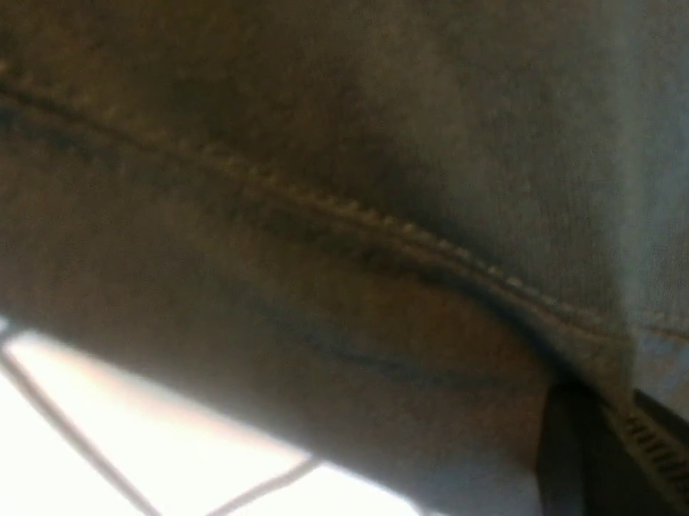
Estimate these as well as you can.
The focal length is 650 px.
What's the z-distance of the spot at pixel (267, 204) from the camera, in inches? Roughly is fine. Just the number.
4
What's the z-distance of the spot at pixel (214, 157) from the camera, in inches? Roughly is fine. Just the number.
4
What's the z-distance of the spot at pixel (382, 182) from the camera, in inches? Roughly is fine. Just the number.
4
What's the z-distance of the spot at pixel (251, 360) from the camera, in inches? Roughly is fine. Just the number.
4
What's the z-distance of the spot at pixel (189, 479) from the camera, in inches? Roughly is fine. Just the number.
4
What's the z-distance of the spot at pixel (392, 428) from the camera, in inches? Roughly is fine. Just the number.
4
Report the depth value at the spot at pixel (158, 150). Answer in inches. Roughly is fine. Just the number.
3
